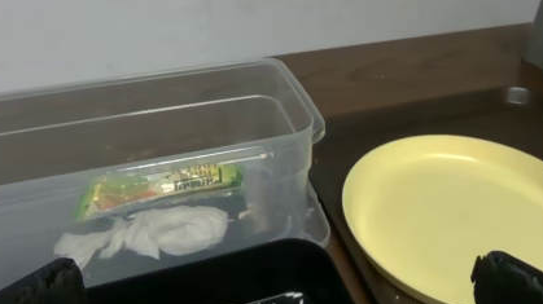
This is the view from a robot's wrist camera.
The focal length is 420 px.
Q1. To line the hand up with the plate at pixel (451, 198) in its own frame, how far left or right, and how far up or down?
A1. Right: 14.4 centimetres; down: 13.0 centimetres

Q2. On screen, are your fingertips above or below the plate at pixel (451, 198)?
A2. Below

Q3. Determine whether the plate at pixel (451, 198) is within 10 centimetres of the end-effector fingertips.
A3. Nope

